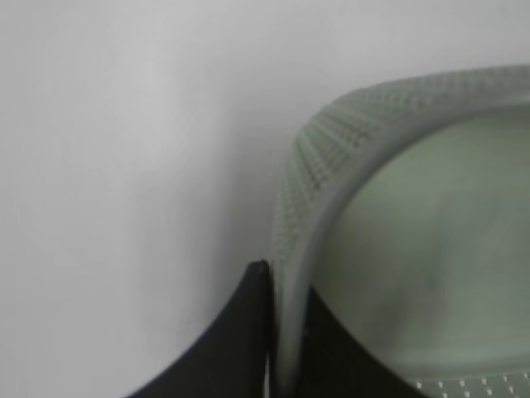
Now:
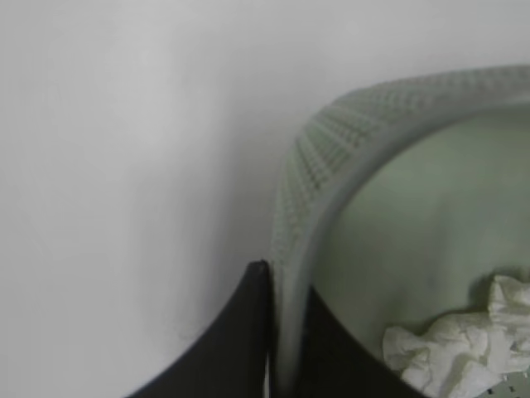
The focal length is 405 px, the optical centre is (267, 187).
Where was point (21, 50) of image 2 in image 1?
[28, 72]
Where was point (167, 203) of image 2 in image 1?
[170, 220]
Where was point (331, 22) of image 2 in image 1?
[330, 43]
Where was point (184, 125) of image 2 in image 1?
[186, 143]
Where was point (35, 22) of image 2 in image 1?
[41, 45]
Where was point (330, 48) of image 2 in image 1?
[330, 68]
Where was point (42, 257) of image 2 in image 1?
[46, 274]
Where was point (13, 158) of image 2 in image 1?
[19, 177]
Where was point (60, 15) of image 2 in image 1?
[66, 38]
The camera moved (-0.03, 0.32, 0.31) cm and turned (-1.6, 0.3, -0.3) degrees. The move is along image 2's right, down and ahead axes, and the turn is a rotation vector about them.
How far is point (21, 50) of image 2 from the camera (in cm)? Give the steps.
Match in image 1: (28, 72)
Lens distortion: small
With the camera's turn undone = (28, 72) rotated by (1.6, -0.3, 0.3) degrees = (24, 58)
Parallax in y = 58 - 50 = 8 px, too small to triangulate
Depth by eye ≈ 21.2 cm
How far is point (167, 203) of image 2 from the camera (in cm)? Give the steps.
Match in image 1: (170, 220)
Lens distortion: small
With the camera's turn undone = (170, 220) rotated by (1.6, -0.3, 0.3) degrees = (168, 208)
Parallax in y = 208 - 203 = 5 px, too small to triangulate
Depth by eye ≈ 23.6 cm
